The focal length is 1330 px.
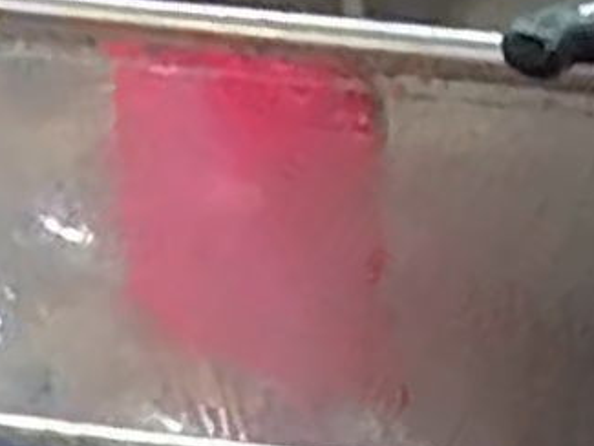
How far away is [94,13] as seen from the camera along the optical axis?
0.639 meters

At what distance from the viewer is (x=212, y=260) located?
1424 mm

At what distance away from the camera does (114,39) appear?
647 mm

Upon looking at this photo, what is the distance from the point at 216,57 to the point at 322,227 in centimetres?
74.8

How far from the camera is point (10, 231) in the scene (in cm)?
129.2

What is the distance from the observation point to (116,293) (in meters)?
1.291

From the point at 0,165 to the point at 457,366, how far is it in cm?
67.7

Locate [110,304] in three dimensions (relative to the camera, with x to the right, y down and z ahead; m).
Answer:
(-0.172, 0.077, 1.292)

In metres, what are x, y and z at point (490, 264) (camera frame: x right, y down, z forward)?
(0.097, 0.020, 0.663)

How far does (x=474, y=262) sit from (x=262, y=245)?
0.742 metres

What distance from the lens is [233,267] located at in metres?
1.421

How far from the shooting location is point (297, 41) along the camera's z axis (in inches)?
22.79

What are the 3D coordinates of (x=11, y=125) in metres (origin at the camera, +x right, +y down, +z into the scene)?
(-0.255, -0.087, 1.285)

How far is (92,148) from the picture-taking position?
4.234 ft

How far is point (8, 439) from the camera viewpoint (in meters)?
0.391
